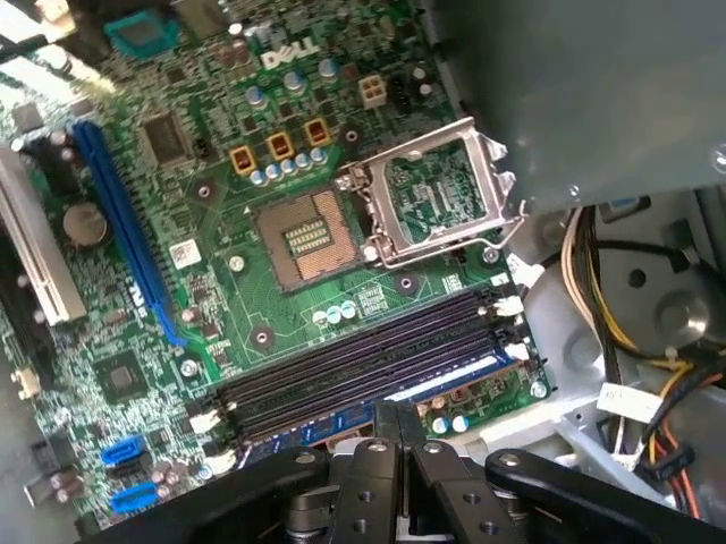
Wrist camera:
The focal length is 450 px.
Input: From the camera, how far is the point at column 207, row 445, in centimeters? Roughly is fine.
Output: 20 cm
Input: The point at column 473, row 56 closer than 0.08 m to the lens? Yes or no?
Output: no
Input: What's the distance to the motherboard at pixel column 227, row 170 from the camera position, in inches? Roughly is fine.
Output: 8 in
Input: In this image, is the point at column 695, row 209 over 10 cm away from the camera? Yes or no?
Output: yes
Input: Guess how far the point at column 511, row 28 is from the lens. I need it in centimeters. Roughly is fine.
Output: 15 cm
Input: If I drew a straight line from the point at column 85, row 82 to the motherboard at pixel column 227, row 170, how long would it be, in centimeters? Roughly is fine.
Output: 8 cm
